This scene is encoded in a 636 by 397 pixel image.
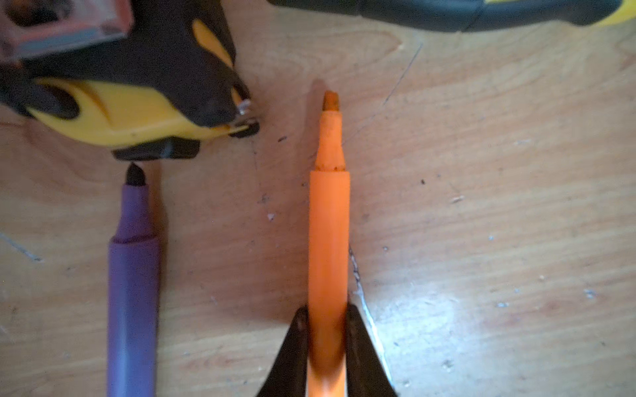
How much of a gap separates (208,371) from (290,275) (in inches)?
2.30

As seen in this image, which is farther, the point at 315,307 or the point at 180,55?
the point at 315,307

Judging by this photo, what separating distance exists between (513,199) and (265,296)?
11.1cm

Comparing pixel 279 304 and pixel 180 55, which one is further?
pixel 279 304

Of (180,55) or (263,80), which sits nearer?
(180,55)

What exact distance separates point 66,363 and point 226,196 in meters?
0.107

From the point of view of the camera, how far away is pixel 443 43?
0.084 meters

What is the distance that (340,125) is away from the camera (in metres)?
0.079

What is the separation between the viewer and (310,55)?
85mm

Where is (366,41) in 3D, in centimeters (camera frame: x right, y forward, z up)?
(1.6, 8.4, 5.3)

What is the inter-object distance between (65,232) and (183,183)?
0.056 m

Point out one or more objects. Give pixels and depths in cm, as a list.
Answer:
- uncapped orange pen (329,223): 7.8 cm
- purple pen (132,275): 8.6 cm
- yellow-and-black tape measure (137,103): 5.9 cm

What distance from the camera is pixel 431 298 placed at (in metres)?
0.096

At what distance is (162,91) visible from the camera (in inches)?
2.26

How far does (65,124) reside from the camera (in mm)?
60

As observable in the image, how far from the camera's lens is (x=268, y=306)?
3.83 inches

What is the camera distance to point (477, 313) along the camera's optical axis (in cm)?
9.7

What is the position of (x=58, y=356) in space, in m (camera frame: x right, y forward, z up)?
(-0.121, 0.102, -0.071)
